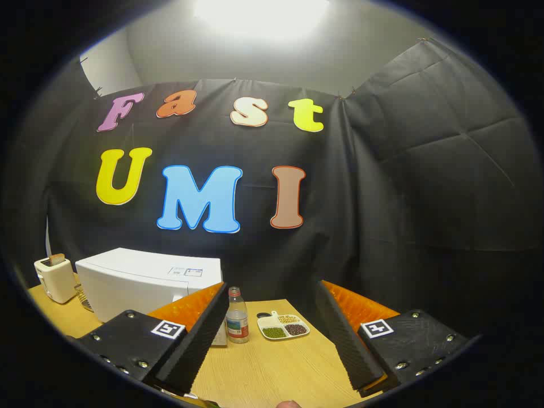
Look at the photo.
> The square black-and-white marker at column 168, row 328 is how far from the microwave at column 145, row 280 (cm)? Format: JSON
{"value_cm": 34.2}
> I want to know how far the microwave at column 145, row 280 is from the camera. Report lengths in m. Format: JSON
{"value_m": 0.295}
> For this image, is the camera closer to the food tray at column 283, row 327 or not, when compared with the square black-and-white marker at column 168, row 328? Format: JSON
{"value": false}
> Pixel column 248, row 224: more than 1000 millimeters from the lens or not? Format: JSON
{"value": false}
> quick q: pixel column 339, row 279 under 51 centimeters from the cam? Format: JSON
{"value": false}
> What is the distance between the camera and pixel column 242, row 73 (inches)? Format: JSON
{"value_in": 35.0}
